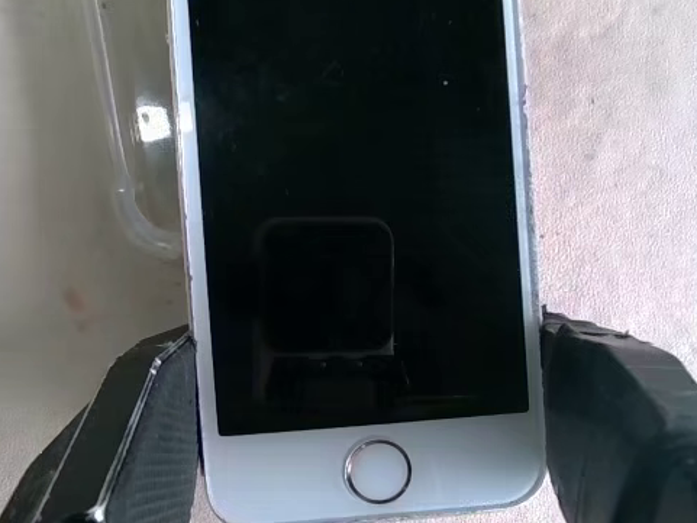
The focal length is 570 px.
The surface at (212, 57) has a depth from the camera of 87 mm.
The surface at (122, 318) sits 104 mm from the camera.
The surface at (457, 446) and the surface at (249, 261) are 43 mm apart.
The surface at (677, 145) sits 117 mm from the camera.
